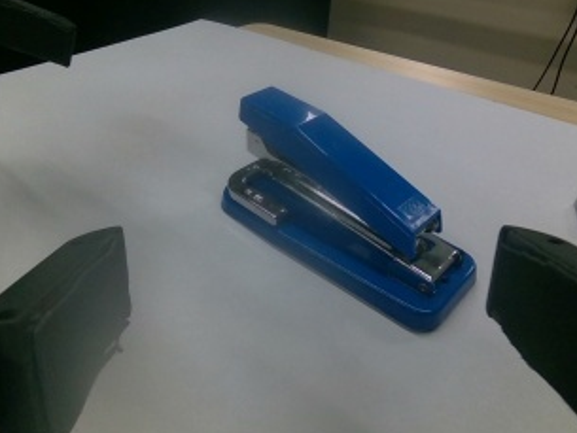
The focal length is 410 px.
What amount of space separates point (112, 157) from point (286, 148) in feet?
0.489

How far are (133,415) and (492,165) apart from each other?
246 millimetres

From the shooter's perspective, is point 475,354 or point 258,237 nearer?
point 475,354

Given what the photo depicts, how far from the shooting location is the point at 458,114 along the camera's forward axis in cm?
32.3

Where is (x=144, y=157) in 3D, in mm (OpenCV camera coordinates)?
(-99, -40, 279)

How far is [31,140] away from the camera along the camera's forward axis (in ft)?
0.989

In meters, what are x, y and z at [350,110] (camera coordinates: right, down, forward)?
(0.049, -0.085, 0.330)

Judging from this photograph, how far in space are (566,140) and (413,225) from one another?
19.6 cm

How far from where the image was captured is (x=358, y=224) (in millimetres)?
187

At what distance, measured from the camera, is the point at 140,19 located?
2.661 ft

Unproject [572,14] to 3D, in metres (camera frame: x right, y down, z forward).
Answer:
(0.769, -0.550, 1.141)

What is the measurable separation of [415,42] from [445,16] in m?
0.126

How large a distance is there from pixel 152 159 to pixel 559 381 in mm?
255

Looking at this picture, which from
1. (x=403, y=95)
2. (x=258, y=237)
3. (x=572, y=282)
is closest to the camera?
(x=572, y=282)

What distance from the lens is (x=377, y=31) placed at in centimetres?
149.1

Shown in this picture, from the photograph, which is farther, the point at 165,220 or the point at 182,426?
the point at 165,220

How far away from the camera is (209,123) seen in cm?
31.7

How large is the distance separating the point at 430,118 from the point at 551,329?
0.873ft

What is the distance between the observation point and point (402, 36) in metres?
1.449

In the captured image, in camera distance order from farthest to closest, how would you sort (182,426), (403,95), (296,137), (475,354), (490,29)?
(490,29), (403,95), (296,137), (475,354), (182,426)

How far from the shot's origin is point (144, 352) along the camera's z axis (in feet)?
0.538

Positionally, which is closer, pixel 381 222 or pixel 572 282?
pixel 572 282

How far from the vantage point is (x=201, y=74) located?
39.6 centimetres
